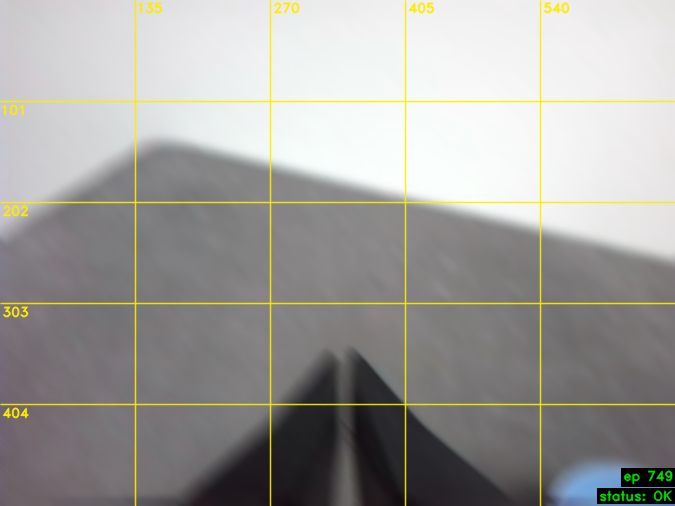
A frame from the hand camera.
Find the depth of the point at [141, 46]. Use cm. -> 67.0
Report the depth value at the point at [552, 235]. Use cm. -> 77.1
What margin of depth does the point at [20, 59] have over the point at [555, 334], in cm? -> 18.0
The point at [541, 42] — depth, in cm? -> 63.4
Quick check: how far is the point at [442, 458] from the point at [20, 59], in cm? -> 83.3
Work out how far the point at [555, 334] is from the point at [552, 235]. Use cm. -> 31.2
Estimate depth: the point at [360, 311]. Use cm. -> 45.7
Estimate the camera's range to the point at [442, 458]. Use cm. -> 7.6
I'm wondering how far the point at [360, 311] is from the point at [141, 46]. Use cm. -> 50.2
